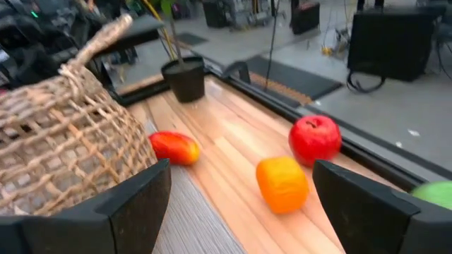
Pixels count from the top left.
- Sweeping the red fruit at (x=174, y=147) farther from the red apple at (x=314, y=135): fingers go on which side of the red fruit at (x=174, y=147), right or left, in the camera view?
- right
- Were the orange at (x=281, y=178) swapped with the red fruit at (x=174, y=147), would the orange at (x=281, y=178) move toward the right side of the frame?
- no
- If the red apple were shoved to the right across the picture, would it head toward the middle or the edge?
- the edge
